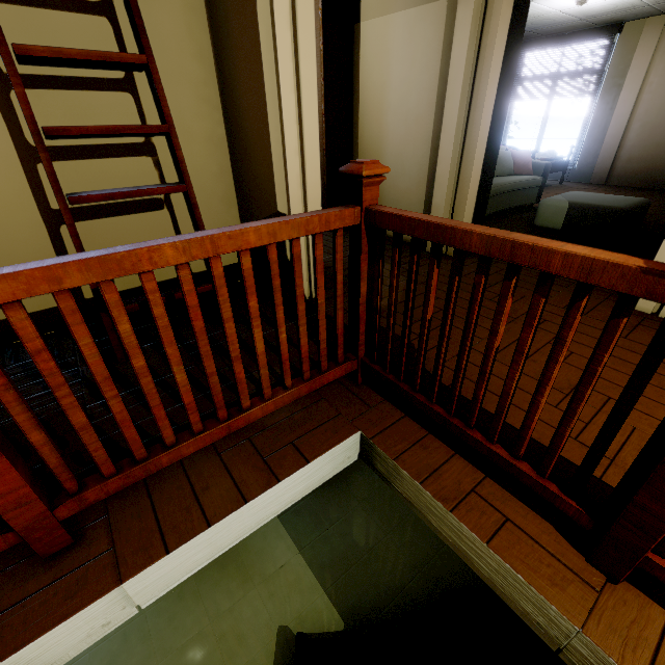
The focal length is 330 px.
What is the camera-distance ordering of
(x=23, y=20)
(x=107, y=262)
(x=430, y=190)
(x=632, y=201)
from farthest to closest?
(x=632, y=201), (x=430, y=190), (x=23, y=20), (x=107, y=262)

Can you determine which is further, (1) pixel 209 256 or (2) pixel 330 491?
(2) pixel 330 491

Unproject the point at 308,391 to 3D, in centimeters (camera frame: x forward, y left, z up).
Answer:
(160, 12, -28)

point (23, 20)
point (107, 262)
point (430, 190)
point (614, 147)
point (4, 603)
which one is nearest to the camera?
point (107, 262)

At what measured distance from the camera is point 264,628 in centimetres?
330

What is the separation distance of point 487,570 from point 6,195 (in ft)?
10.1

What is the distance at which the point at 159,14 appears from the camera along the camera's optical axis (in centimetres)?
206

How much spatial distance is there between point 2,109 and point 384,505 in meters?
4.97

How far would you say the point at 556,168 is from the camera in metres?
7.14

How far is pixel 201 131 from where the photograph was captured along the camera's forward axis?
96.1 inches

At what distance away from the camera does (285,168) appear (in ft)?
7.23

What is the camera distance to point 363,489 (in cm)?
453

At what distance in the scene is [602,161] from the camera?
287 inches

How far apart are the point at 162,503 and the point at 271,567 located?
319 centimetres

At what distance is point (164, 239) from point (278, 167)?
145cm

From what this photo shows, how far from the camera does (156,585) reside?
1140 millimetres

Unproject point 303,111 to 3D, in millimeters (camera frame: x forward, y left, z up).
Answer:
(2104, 181, 1397)

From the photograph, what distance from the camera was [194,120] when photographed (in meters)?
2.39

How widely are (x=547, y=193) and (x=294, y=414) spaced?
732 cm

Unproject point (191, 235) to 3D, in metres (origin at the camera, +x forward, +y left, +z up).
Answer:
(1.02, 0.43, 0.30)

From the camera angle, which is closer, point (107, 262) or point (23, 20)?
point (107, 262)

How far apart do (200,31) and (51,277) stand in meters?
2.32

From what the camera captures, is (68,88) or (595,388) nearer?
(595,388)
